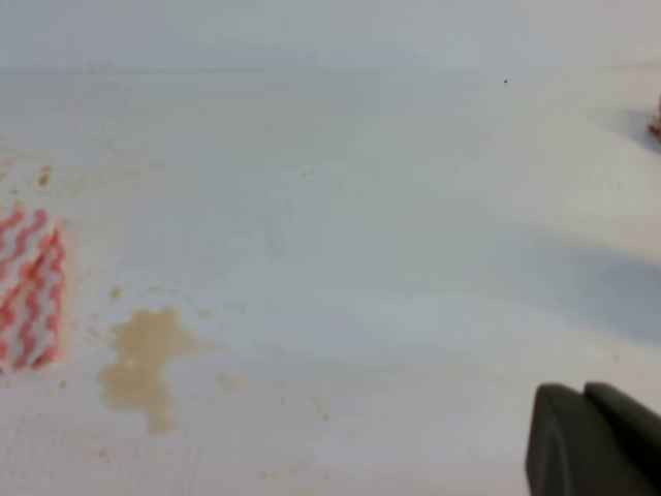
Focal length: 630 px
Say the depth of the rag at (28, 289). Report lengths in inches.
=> 13.2in
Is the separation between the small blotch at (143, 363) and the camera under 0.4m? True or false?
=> True
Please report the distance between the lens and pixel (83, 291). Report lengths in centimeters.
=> 34.3cm
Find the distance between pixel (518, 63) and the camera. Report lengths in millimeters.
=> 596mm
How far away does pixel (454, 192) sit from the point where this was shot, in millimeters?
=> 438mm
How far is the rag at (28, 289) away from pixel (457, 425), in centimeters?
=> 23.1cm
